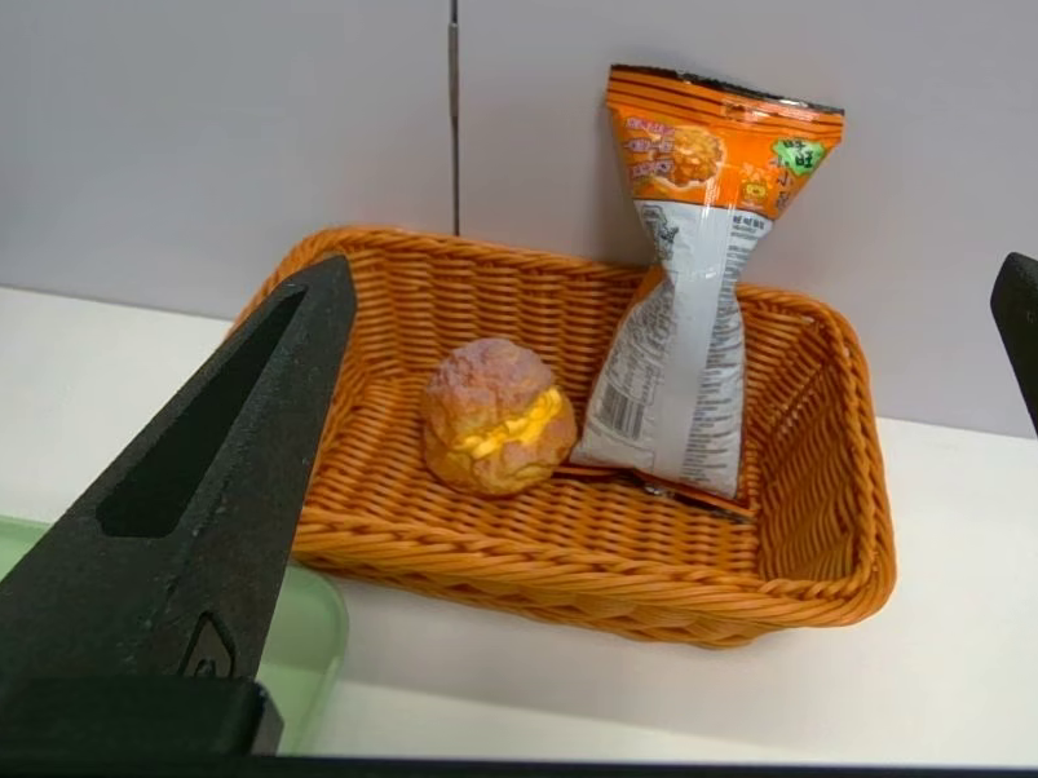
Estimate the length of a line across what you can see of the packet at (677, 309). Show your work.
Real size ≈ 18.6 cm
Edge pixels: (639, 471), (731, 84)
Apparent size = √((731 - 639)² + (471 - 84)²) = 398 px
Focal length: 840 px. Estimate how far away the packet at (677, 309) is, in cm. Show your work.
Depth = focal length · real size / apparent size = 840 · 18.6 / 398 = 39.3 cm
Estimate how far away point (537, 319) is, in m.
0.461
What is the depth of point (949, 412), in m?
0.506
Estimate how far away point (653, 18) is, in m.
0.370
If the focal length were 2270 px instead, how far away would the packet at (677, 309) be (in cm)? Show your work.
Depth = focal length · real size / apparent size = 2270 · 18.6 / 398 = 106.1 cm
